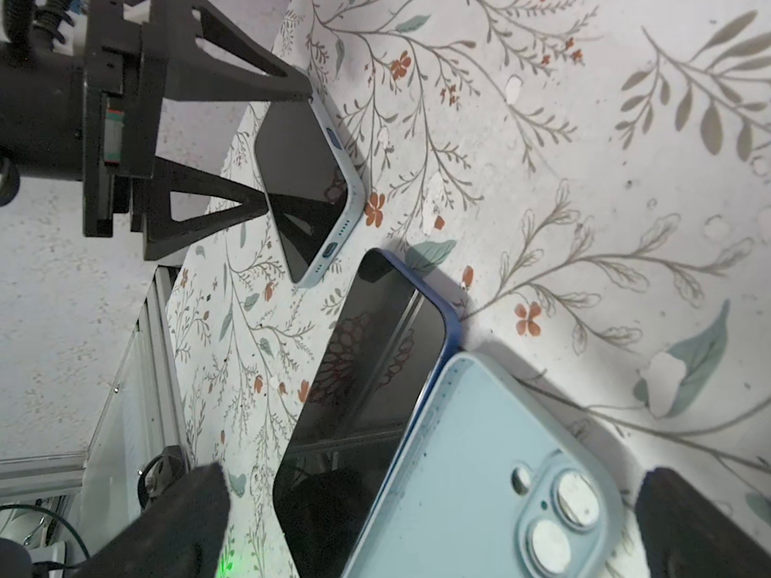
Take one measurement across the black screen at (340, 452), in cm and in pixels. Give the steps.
True size ≈ 14.3 cm
Edge pixels: (295, 563), (410, 283)
Apparent size = √((410 - 295)² + (563 - 283)²) = 303 px
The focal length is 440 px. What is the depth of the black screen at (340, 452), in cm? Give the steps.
Distance from the camera = focal length × true size / apparent size = 440 × 14.3 / 303 = 20.8 cm
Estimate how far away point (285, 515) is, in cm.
22.8
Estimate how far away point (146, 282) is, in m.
0.506
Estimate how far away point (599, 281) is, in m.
0.144
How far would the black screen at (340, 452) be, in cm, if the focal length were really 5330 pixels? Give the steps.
Distance from the camera = focal length × true size / apparent size = 5330 × 14.3 / 303 = 251.5 cm
